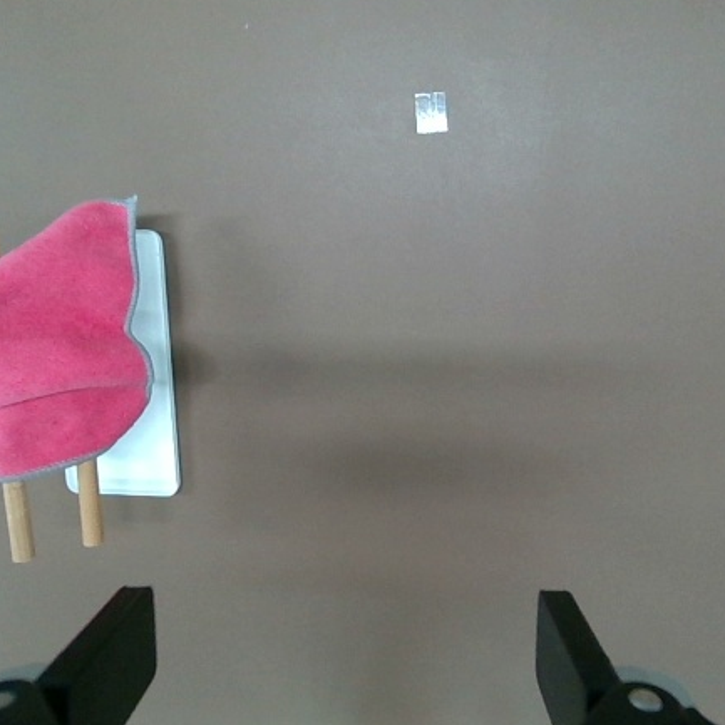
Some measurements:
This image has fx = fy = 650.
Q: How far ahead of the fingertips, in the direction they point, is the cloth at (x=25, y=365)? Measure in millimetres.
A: Close to 270 millimetres.
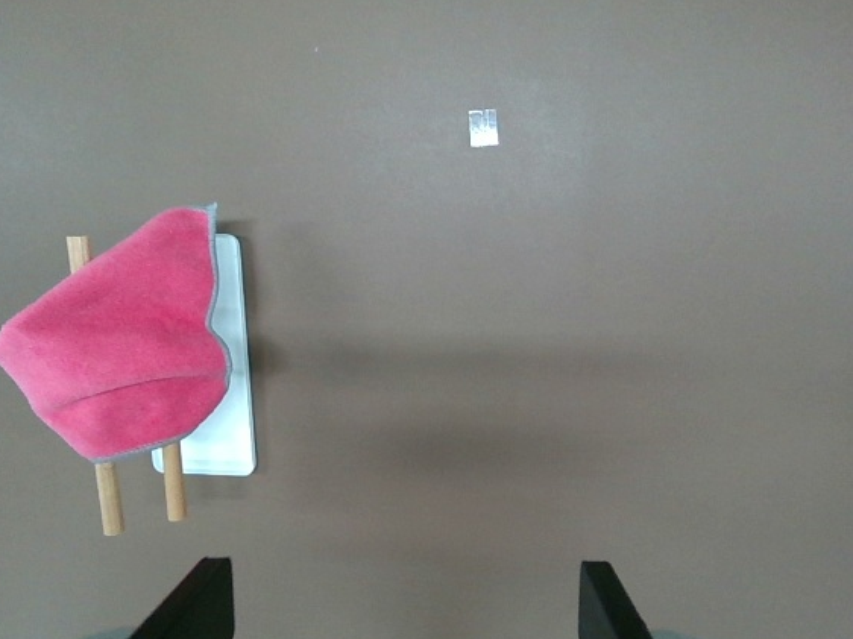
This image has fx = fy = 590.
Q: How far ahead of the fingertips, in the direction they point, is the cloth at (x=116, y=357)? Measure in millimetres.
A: Close to 270 millimetres.
